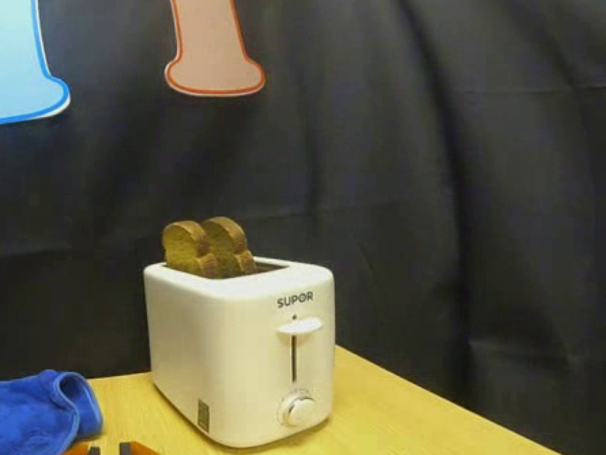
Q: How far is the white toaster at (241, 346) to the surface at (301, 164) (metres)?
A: 0.416
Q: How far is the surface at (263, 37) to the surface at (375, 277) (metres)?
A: 0.450
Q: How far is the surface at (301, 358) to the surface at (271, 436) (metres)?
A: 0.079
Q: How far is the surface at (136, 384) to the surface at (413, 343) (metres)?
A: 0.411
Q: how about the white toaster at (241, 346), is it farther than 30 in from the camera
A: No
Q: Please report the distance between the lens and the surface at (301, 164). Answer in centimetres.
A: 67.4
